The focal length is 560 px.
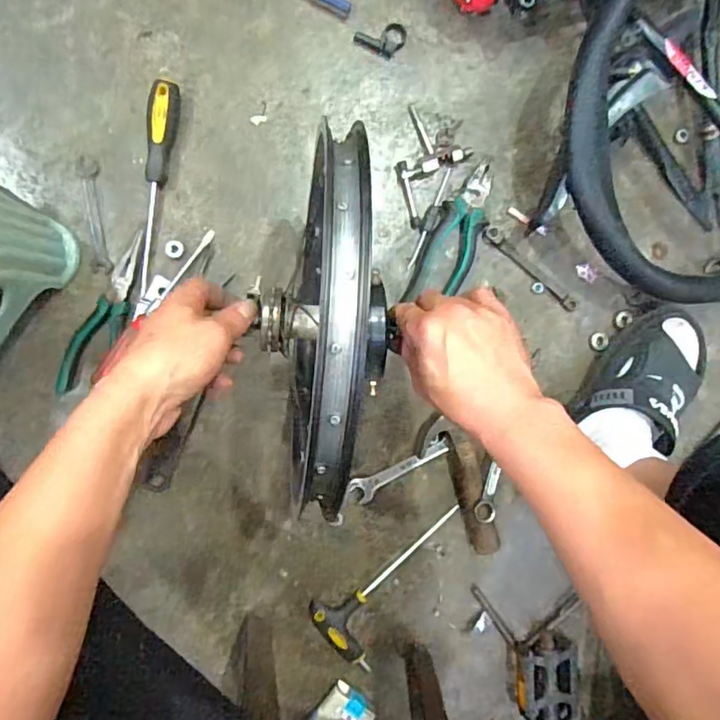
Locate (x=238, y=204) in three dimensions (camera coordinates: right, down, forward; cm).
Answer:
(-13.0, -16.6, 59.6)

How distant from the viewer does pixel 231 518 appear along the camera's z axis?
0.62 metres

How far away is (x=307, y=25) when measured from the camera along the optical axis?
0.60m

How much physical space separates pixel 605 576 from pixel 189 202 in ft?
1.70

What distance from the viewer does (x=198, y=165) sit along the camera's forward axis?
0.59m

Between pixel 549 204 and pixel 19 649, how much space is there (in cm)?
56.6

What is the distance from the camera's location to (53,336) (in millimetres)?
585

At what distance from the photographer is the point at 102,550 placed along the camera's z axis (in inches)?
12.28

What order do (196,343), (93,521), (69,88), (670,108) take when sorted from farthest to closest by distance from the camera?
(670,108), (69,88), (196,343), (93,521)

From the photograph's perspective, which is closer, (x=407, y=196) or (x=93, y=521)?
(x=93, y=521)

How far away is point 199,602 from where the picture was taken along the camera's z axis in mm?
618

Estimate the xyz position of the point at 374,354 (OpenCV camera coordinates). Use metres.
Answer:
(0.011, -0.004, 0.432)

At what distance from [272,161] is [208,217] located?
3.57 inches

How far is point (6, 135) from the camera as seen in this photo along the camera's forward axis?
56.9 centimetres

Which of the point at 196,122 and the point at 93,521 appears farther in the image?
the point at 196,122

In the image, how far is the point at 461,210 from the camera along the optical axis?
0.62 metres

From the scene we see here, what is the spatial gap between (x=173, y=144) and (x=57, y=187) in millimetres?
126

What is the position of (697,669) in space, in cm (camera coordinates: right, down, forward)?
(15.2, 14.0, 25.2)

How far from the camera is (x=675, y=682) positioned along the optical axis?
0.846 ft

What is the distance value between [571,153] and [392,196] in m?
0.19

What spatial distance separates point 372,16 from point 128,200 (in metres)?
0.33

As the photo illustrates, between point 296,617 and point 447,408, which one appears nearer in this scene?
point 447,408

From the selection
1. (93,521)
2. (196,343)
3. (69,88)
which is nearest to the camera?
(93,521)
